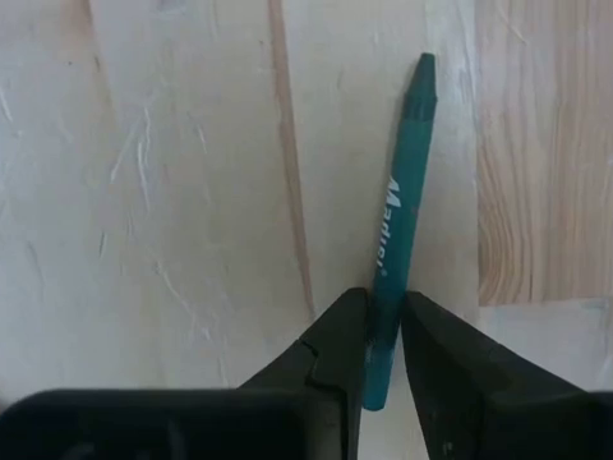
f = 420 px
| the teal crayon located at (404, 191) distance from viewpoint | 9.0 cm |
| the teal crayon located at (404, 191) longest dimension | 8.2 cm |
